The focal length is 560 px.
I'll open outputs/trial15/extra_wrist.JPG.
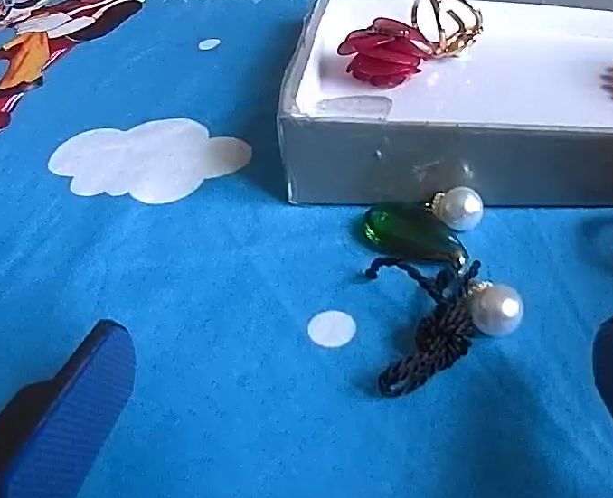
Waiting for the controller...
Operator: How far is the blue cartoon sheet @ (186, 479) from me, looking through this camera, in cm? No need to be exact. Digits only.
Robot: 12
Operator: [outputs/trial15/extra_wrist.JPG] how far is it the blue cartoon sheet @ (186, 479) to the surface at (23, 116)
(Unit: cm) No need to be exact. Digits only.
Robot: 22
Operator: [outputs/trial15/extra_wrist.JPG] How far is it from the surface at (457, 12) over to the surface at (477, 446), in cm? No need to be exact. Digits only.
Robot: 25
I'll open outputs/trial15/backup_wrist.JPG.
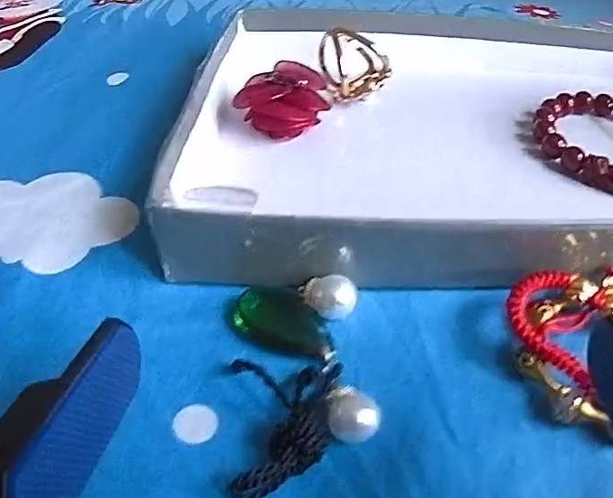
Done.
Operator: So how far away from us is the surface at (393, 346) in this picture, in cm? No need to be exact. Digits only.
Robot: 17
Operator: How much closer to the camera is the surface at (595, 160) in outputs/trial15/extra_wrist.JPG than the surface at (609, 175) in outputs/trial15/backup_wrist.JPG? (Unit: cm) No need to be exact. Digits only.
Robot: 5
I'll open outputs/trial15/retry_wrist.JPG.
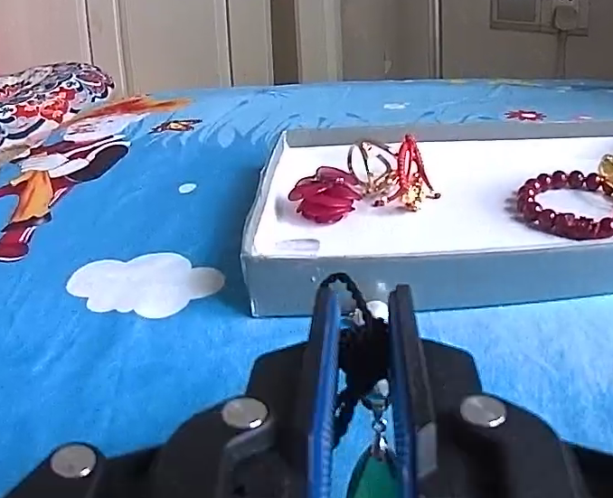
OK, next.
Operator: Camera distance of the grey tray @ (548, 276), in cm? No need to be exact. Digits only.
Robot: 24
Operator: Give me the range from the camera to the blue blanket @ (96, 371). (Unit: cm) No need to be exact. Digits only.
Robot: 23
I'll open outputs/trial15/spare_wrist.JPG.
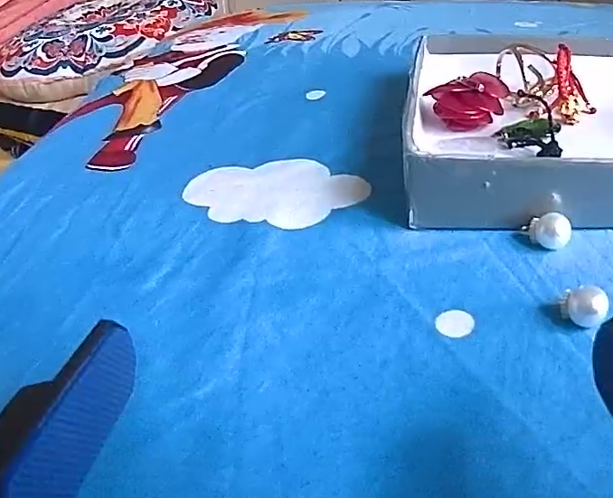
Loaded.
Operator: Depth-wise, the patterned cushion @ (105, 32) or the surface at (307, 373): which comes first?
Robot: surface at (307, 373)
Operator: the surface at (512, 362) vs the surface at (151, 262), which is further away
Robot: surface at (151, 262)
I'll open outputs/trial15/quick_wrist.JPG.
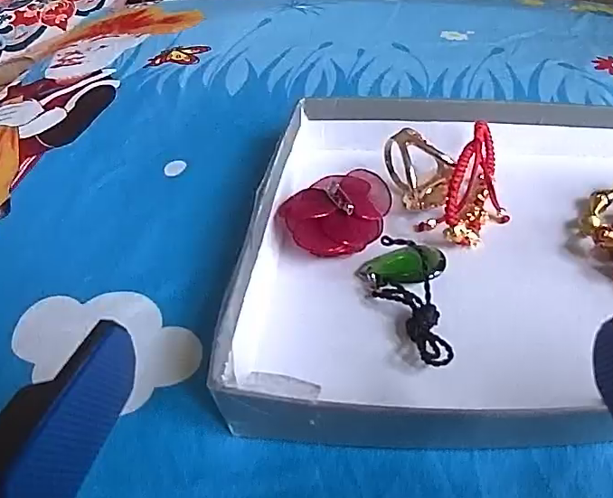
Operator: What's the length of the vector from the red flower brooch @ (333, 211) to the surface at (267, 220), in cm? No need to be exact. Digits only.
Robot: 3
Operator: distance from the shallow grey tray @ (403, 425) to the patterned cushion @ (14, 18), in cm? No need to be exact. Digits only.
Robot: 66
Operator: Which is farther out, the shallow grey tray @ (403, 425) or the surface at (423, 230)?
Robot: surface at (423, 230)
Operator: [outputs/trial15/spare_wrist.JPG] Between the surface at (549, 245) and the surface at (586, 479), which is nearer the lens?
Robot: surface at (586, 479)
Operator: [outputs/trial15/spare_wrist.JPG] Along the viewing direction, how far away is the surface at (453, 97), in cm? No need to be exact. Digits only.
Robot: 27
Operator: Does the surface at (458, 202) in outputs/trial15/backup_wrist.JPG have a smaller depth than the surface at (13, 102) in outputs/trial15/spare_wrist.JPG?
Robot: Yes
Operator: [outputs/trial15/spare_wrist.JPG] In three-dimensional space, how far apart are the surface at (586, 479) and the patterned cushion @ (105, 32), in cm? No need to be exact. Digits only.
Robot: 74
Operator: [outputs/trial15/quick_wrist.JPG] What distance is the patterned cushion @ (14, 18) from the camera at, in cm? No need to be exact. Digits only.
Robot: 58
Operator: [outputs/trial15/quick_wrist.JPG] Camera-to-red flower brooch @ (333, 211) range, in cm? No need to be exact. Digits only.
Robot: 23
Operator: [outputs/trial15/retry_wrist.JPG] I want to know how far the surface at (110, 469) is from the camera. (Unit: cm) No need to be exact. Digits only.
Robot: 7
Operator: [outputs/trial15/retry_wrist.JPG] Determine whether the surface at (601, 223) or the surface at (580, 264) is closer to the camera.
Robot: surface at (580, 264)
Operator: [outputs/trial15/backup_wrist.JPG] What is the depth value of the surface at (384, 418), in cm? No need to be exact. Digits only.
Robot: 15
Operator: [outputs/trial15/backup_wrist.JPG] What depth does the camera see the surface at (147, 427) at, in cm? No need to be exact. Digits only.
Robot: 15
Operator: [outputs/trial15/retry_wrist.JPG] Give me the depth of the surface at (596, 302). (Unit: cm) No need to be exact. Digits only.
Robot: 24
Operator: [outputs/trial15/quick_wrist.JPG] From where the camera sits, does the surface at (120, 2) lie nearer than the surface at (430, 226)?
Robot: No
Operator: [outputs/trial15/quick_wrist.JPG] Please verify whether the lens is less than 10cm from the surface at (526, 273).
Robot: No
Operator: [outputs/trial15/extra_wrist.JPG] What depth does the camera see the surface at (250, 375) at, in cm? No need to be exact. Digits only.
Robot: 14
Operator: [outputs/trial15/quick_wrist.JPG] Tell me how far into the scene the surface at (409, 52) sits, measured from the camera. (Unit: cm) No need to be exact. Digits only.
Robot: 38
